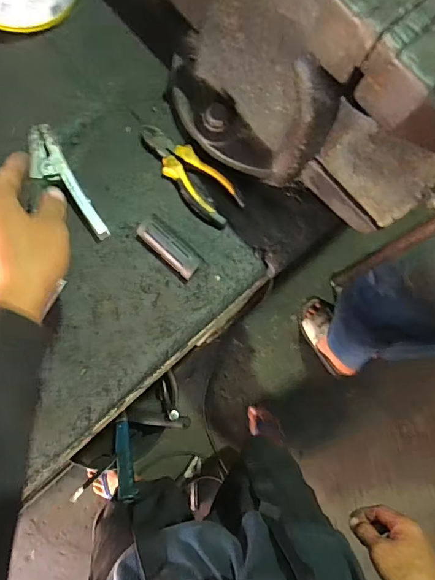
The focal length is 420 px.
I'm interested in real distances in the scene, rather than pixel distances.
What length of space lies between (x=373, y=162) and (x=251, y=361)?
99.2cm

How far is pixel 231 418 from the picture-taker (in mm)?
1324

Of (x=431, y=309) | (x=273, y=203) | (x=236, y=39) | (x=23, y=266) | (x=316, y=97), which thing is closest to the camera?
(x=23, y=266)

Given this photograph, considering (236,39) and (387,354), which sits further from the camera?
(387,354)

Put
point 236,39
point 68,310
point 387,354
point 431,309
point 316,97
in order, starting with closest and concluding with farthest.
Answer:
1. point 316,97
2. point 236,39
3. point 68,310
4. point 431,309
5. point 387,354

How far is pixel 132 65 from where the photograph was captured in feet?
1.908

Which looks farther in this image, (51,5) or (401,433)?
(401,433)

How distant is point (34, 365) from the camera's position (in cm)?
48.0

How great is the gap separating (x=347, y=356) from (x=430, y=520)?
615 mm

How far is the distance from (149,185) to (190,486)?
3.316ft

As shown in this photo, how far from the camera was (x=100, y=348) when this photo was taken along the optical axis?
19.75 inches

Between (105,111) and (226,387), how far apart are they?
3.196 ft

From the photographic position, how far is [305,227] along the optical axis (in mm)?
574

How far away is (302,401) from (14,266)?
1210 millimetres

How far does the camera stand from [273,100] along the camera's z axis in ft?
1.561

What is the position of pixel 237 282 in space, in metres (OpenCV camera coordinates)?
(0.021, -0.005, 0.539)

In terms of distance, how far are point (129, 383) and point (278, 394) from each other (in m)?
0.958

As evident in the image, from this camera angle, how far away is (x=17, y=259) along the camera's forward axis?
0.321m

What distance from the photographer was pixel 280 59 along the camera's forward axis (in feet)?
1.393

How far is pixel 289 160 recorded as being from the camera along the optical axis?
501 mm

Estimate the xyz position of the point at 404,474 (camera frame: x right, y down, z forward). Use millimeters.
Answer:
(605, 621, 1388)

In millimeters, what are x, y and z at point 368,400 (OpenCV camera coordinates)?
(479, 371, 1379)

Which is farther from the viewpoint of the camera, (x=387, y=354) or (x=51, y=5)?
(x=387, y=354)
